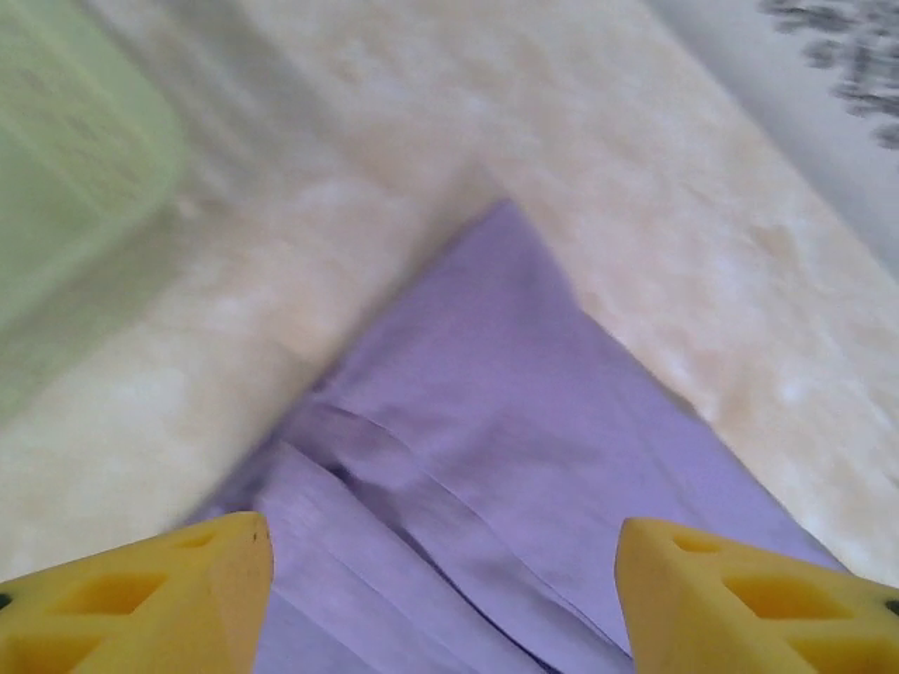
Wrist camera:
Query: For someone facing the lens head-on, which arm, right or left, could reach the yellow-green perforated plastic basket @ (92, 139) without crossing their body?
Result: right
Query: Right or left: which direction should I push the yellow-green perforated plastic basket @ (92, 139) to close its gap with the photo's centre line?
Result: right
